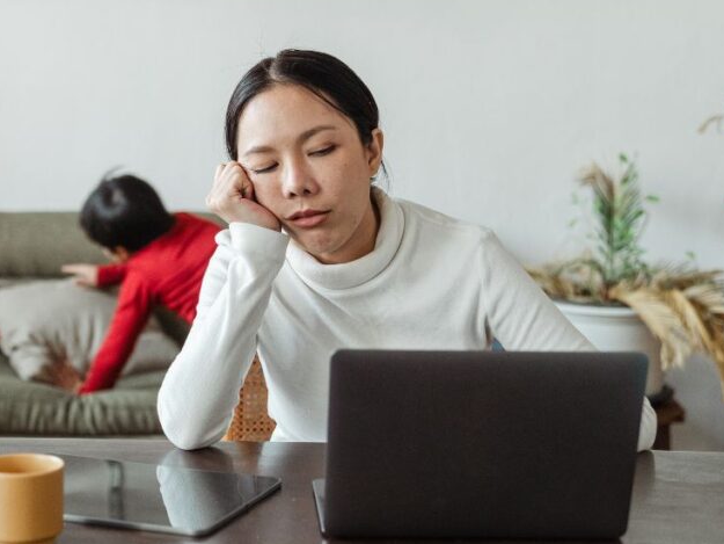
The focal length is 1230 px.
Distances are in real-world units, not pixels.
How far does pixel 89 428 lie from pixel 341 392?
1.97 metres

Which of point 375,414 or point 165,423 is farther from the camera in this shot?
point 165,423

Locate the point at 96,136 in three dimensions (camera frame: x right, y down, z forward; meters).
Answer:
(-0.77, -0.40, 3.56)

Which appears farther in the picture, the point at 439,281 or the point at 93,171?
the point at 93,171

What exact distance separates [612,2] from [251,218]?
231cm

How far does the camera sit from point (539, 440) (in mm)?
1037

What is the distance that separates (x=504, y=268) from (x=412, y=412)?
57cm

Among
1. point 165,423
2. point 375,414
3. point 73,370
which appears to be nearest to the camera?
point 375,414

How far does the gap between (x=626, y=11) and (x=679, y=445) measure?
1.26 metres

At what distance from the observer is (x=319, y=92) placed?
5.05 feet

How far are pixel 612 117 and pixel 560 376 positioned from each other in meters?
2.65

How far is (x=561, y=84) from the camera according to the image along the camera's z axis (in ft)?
11.7

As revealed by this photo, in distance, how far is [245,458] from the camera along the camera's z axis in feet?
4.42

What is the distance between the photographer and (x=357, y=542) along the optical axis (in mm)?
1070

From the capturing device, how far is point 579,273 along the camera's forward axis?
3.38 m

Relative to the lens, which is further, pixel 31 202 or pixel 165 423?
pixel 31 202

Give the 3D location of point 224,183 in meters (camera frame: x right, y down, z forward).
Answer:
(-0.17, -0.11, 1.51)

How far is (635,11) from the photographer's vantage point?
11.6ft

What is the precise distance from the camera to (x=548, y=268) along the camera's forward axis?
11.0 feet

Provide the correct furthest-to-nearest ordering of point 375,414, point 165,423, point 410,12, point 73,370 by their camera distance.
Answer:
point 410,12, point 73,370, point 165,423, point 375,414

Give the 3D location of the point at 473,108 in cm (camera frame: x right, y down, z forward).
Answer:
(32, -47, 357)

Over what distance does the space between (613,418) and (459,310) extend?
0.55 metres

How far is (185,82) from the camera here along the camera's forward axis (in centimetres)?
355
